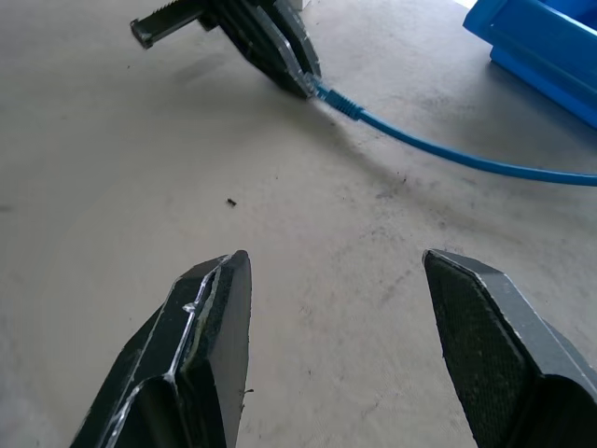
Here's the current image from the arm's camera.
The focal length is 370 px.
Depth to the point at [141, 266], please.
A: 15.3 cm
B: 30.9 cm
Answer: A
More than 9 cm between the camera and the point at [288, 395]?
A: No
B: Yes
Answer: B
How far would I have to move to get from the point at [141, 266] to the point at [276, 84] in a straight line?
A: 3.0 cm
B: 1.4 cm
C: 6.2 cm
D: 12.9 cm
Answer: D
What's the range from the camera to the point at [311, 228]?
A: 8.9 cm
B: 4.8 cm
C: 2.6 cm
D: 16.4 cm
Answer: D
